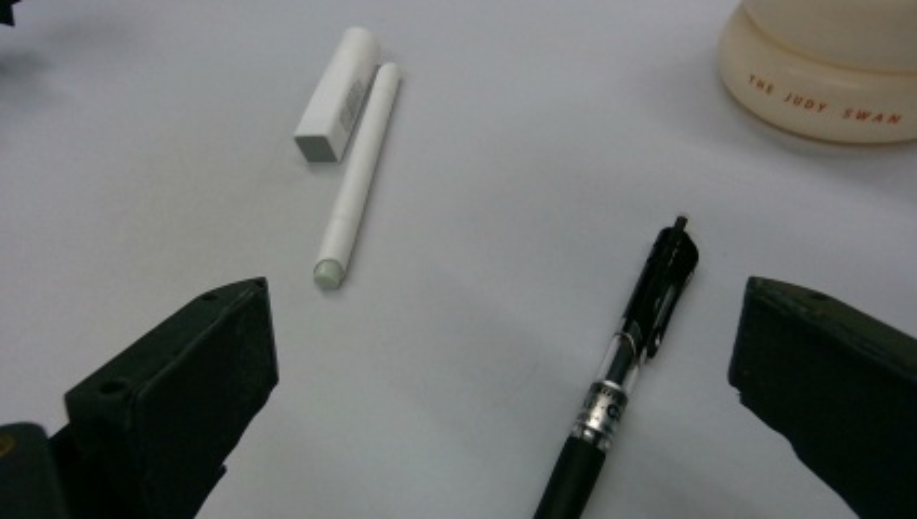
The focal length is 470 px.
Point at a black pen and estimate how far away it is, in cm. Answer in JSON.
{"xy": [662, 280], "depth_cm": 16.2}
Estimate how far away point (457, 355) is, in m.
0.17
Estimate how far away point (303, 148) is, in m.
0.23
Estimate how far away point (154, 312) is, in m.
0.20
